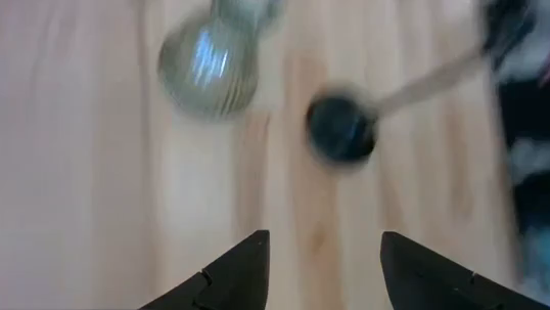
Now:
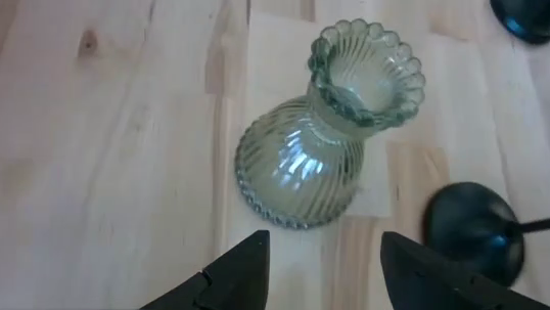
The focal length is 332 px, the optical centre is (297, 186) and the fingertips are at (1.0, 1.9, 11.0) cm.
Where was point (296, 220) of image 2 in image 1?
[210, 111]
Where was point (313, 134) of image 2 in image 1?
[219, 31]
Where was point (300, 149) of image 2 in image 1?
[208, 45]
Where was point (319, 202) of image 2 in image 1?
[226, 92]
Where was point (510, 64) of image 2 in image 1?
out of view
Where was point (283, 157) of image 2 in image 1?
[196, 54]
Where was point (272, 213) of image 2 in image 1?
[190, 108]
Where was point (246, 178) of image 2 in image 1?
[167, 79]
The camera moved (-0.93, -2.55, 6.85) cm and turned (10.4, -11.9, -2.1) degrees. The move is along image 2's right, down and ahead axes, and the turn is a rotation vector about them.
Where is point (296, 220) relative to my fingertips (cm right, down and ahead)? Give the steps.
Same point in image 1: (210, 111)
Lens distortion: small
Without the rotation = (210, 111) rotated by (-10.4, 11.9, 2.1) degrees = (284, 172)
Shift in y = 172 - 220 = -48 px
Pixels from centre = 172 - 186 = -14 px
Depth = (focal length × move down - pixels from centre × move ahead) / shift = (332 × (-2.55) - (-14) × 6.85) / (-48) = (-846.6 - (-95.9)) / (-48) = -750.7 / (-48) = 15.6 cm
Right of the camera = (x - centre x) × depth / focal length = (296 - 297) × 15.6 / 332 = 0.0 cm
Down from the camera = (y - centre y) × depth / focal length = (220 - 186) × 15.6 / 332 = 1.6 cm
Offset = (right, down, depth) - fingertips = (0.0, 1.6, 15.6) - (1.0, 1.9, 11.0) = (-1.0, -0.3, 4.6) cm
Between the fingers? no
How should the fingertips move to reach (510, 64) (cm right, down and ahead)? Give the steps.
Same point in image 1: out of view, so can't triangulate
Depth ≈ 25.0 cm
Right of the camera ≈ 16.3 cm
Down from the camera ≈ -9.3 cm
Offset = (right, down, depth) - fingertips = (16.3, -9.3, 25.0) - (1.0, 1.9, 11.0) = (15.3, -11.2, 14.0) cm
Between the fingers? no
